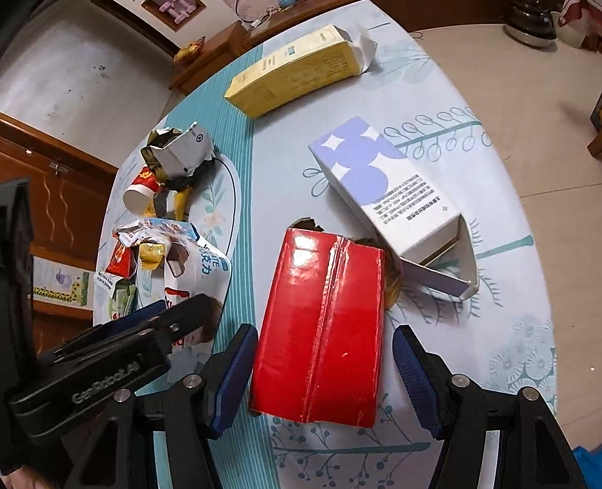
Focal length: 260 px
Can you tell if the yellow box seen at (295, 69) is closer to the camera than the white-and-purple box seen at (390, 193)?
no

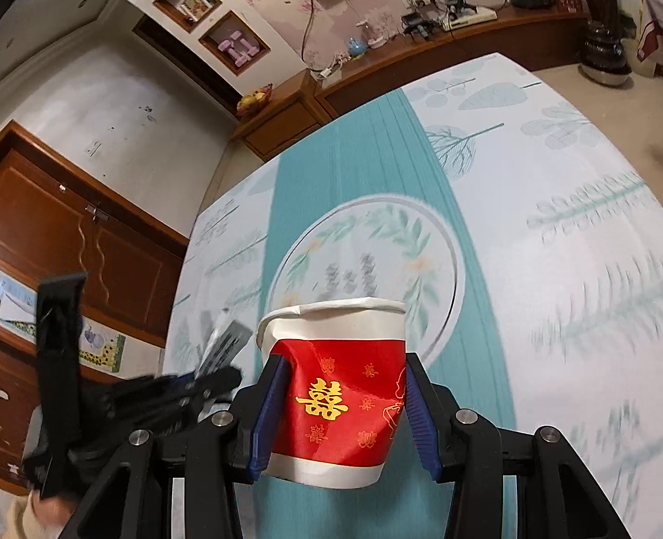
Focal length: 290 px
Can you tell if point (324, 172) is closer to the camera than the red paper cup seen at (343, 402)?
no

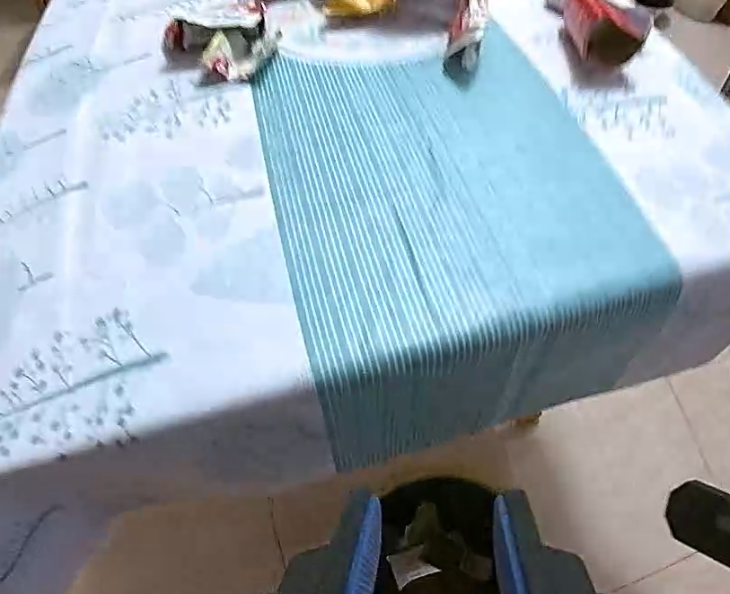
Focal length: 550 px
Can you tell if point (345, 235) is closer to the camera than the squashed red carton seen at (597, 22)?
yes

